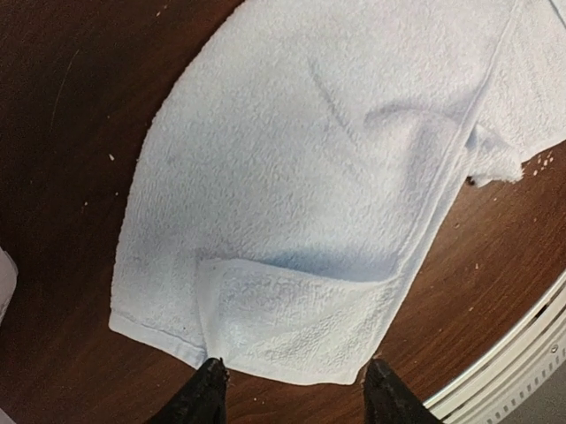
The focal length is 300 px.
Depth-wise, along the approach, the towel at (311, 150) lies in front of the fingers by 3.5 in.
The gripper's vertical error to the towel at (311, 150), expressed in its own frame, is 2.3 in up.
